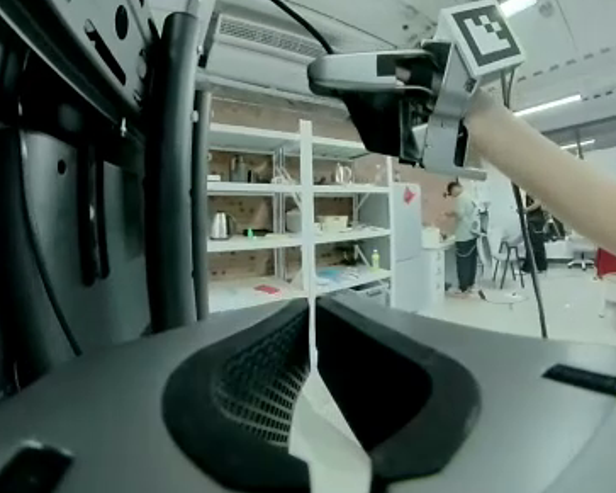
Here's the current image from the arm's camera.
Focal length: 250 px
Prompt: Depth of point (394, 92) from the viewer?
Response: Close to 20.3 centimetres.

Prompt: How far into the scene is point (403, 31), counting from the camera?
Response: Depth: 179.1 centimetres.

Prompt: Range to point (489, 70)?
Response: Roughly 14.8 centimetres.

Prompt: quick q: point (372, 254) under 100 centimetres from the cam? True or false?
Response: False.

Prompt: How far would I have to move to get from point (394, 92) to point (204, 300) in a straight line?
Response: Best guess: 45.7 centimetres.

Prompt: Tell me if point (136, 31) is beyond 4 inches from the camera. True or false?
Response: True.

